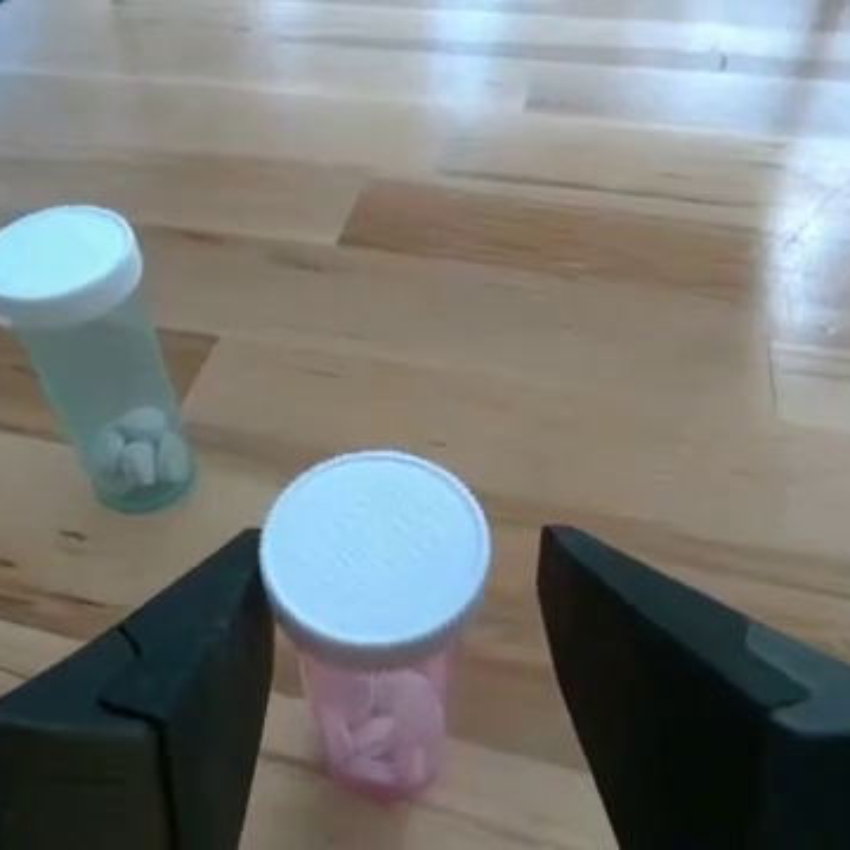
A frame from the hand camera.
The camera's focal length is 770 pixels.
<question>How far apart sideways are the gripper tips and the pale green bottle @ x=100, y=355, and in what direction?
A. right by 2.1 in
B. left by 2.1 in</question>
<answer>B</answer>
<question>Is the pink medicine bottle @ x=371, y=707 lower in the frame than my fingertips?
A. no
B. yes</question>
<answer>B</answer>
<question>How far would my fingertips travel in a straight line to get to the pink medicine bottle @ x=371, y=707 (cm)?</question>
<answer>2.2 cm.</answer>
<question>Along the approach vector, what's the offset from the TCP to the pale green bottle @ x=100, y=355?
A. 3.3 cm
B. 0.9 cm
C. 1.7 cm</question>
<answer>A</answer>
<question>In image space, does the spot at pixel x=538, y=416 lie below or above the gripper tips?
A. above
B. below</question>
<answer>A</answer>
